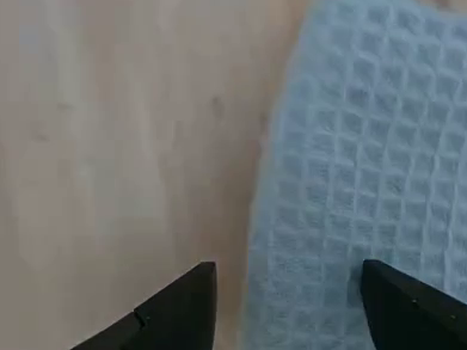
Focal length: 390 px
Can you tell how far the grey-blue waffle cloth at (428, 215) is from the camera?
approximately 11.1 cm

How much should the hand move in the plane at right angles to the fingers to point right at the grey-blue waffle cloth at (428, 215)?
right by 4.1 cm, up by 1.5 cm

